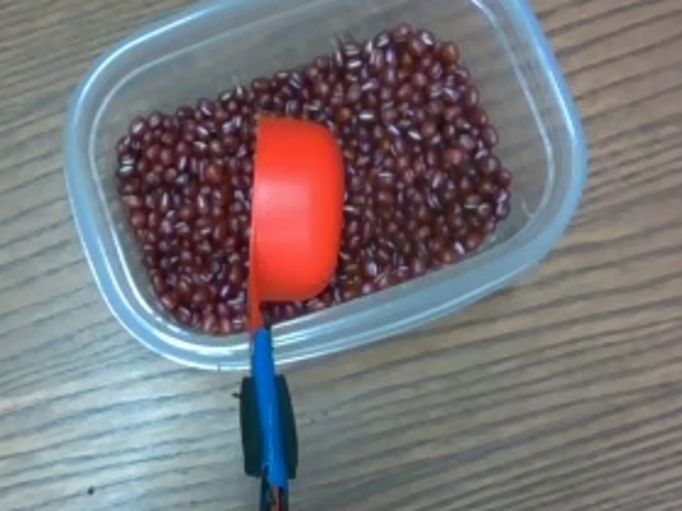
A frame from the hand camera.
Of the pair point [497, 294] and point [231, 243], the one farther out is point [497, 294].
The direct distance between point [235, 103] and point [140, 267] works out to eight centimetres.
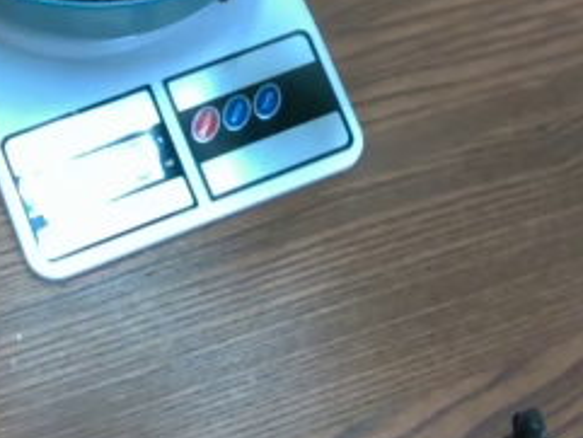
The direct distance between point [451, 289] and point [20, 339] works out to eighteen centimetres.
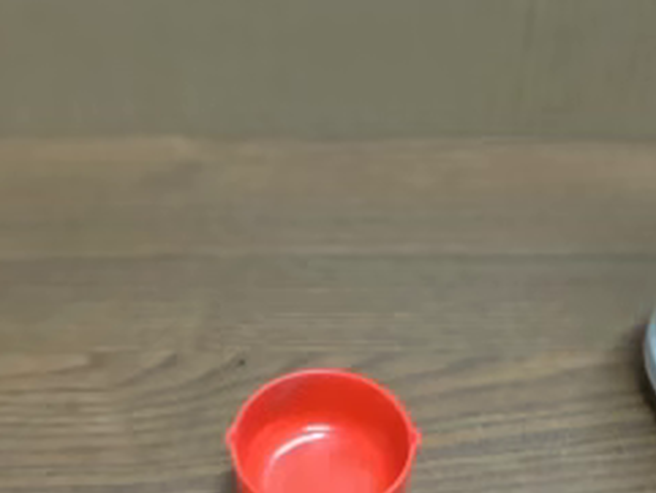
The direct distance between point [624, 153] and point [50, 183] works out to thirty-eight centimetres.
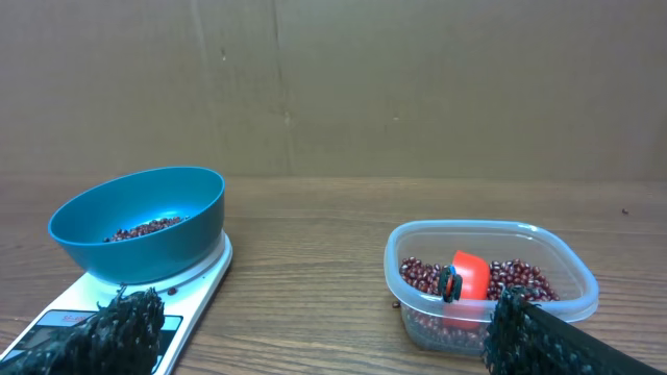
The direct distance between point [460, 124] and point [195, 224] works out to forty-four centimetres.
